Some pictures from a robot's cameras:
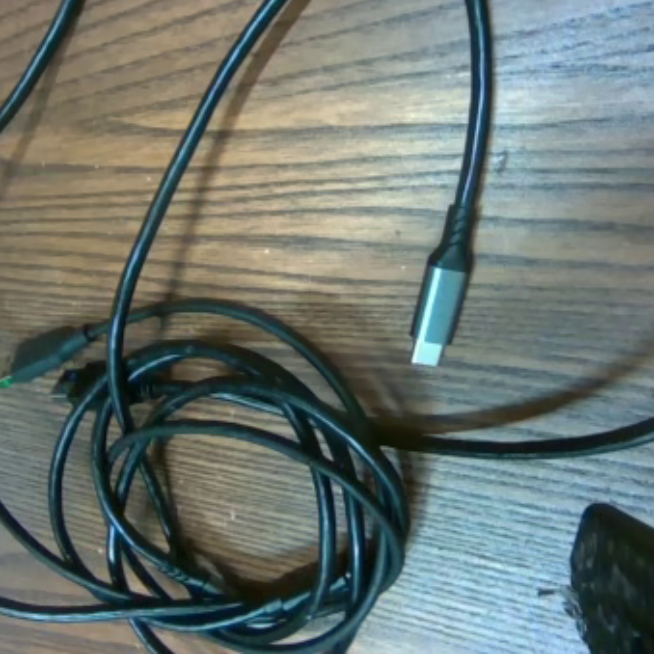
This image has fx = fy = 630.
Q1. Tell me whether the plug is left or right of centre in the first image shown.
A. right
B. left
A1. A. right

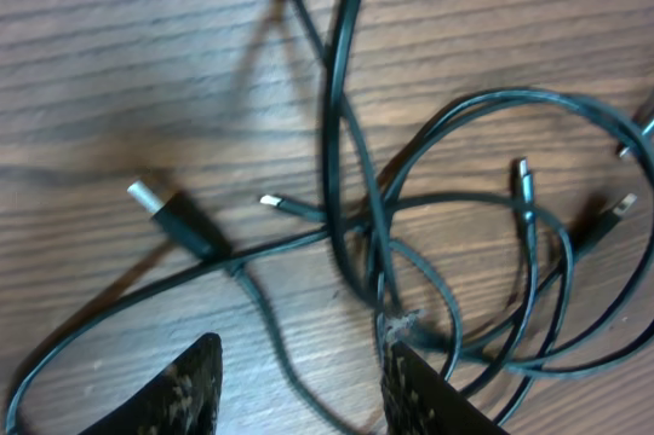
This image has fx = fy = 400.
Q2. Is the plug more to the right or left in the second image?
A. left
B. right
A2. A. left

